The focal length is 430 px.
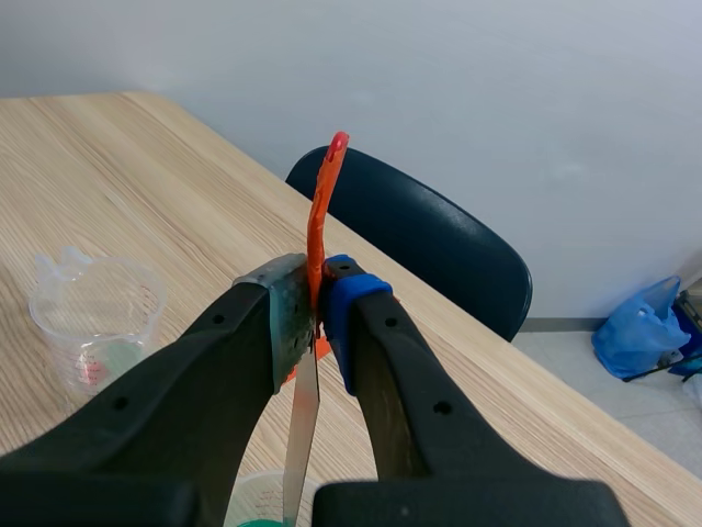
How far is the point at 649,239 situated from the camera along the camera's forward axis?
152.2cm

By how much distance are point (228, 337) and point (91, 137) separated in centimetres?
71.8

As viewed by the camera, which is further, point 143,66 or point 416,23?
point 416,23

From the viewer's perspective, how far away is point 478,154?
1.12m

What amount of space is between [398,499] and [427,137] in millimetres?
1073

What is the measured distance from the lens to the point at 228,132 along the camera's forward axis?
92.8cm

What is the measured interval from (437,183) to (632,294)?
114.2 centimetres

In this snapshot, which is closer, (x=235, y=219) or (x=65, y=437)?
(x=65, y=437)

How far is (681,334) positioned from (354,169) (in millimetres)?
1580

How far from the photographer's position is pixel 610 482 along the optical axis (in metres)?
0.43

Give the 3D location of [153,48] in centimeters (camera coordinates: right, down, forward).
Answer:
(-38.1, -39.4, 78.9)

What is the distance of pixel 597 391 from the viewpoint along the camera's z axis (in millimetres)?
1669

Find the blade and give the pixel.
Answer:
[298,438]

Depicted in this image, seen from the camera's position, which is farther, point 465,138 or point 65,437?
point 465,138

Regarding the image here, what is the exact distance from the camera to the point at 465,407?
64 mm

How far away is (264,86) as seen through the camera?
34.72 inches

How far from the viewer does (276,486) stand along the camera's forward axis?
1.123ft

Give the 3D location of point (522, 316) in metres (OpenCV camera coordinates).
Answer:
(0.219, 0.075, 0.569)
